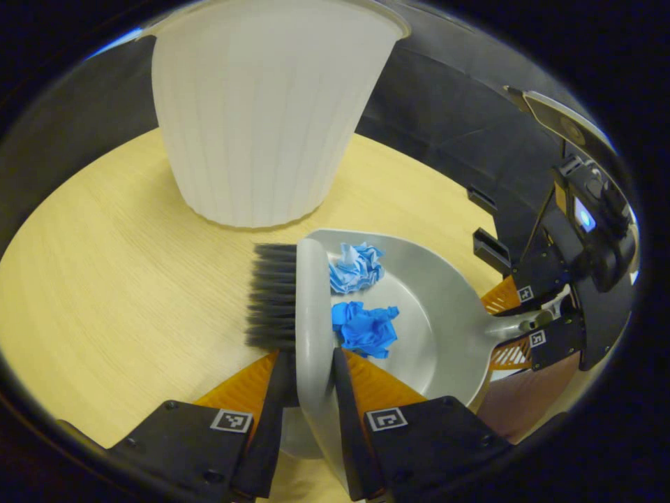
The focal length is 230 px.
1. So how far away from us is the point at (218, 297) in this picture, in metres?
0.204 m, roughly.
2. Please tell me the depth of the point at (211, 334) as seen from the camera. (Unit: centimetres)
Its depth is about 18.0 cm.
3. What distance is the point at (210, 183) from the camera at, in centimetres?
The point at (210, 183) sits about 17.6 cm away.
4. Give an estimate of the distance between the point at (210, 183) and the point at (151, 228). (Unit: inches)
I get 5.4 in.
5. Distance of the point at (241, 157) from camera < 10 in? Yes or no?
Yes.
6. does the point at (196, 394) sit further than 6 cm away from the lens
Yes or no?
Yes.
